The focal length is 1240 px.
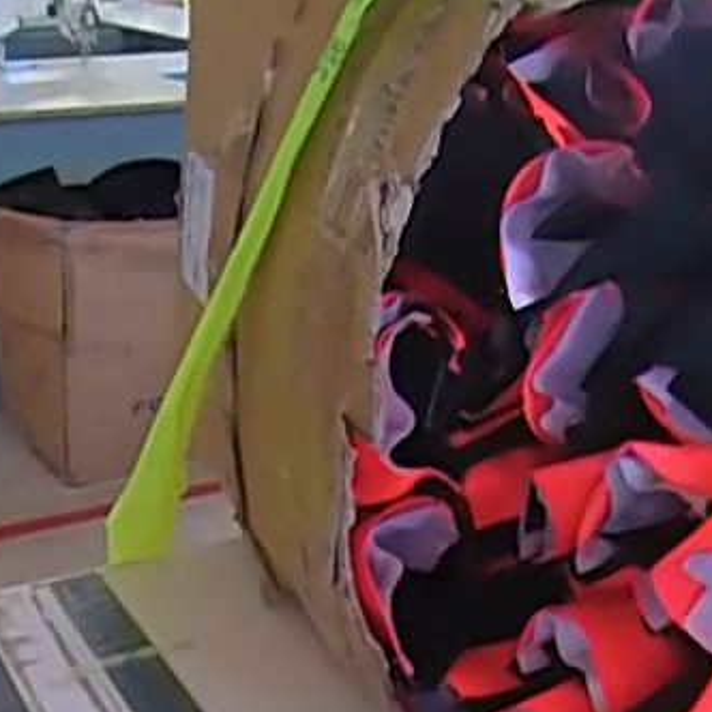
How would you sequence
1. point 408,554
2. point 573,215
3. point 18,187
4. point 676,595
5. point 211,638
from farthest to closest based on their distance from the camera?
point 18,187 → point 211,638 → point 408,554 → point 573,215 → point 676,595

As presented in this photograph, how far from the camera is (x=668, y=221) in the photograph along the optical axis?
2.621 feet

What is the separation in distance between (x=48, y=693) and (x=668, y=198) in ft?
1.63

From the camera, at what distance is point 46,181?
9.445ft

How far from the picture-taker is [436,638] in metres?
0.72

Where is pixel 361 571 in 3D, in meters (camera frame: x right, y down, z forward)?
(0.003, 0.109, 0.626)

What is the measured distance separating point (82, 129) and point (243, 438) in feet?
7.23

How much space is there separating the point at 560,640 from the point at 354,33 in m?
0.33

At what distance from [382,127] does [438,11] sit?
0.06m

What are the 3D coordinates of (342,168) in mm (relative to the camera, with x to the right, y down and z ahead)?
(-7, -97, 643)

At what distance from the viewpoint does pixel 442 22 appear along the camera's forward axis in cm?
57.6

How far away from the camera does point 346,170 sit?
63.7 cm

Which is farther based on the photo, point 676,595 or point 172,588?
point 172,588

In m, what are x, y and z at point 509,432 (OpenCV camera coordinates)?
(0.089, 0.045, 0.727)

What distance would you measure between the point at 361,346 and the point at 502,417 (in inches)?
6.84

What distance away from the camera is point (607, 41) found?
2.518 feet

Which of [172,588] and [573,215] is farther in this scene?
[172,588]

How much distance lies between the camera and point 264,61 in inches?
29.11

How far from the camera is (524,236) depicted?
0.64 meters

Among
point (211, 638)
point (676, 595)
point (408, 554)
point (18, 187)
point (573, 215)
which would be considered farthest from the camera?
point (18, 187)

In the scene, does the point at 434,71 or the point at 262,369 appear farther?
the point at 262,369

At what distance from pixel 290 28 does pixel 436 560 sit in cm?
32.3

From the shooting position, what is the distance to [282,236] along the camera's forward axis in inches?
27.82
